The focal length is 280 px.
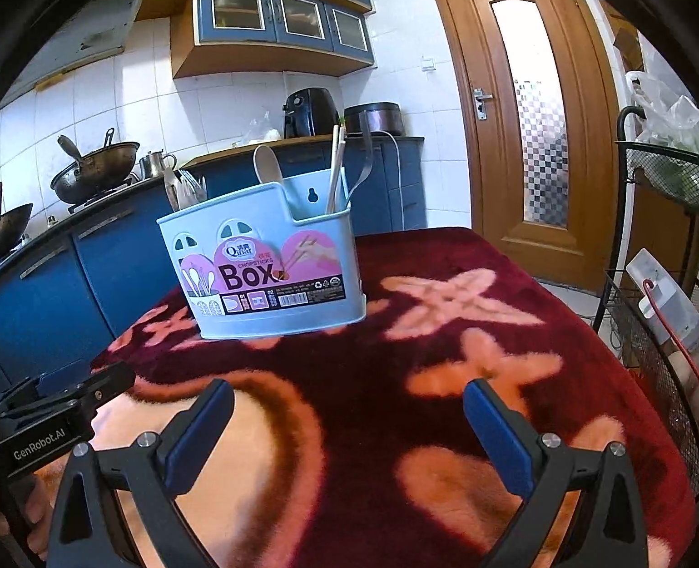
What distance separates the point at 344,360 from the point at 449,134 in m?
1.517

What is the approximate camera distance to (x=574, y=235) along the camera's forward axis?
1.082 m

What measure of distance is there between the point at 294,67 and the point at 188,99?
625mm

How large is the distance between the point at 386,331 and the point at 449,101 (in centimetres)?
150.9

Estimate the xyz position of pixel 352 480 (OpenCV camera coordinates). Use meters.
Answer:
(0.002, 0.097, 0.114)

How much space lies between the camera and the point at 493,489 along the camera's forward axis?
9.2cm

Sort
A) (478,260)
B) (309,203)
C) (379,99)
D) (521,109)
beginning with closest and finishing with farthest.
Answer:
(309,203)
(478,260)
(521,109)
(379,99)

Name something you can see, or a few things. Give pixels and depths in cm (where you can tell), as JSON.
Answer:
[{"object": "black wire rack", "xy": [621, 319]}, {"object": "spoon", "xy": [267, 166], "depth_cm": 24.2}, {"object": "wooden door", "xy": [528, 123], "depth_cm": 100.1}]

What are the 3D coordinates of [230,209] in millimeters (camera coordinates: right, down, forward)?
(-99, -64, 215)

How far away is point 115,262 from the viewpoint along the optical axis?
494 millimetres

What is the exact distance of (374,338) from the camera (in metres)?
0.225

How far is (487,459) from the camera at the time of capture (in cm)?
10.8

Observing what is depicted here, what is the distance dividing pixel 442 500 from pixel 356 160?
3.792 ft

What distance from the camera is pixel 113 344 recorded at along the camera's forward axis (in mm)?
284

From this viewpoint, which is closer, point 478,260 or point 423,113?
point 478,260

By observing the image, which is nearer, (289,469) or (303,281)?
(289,469)

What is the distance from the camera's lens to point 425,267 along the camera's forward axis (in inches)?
13.73

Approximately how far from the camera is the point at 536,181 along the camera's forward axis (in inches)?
44.11
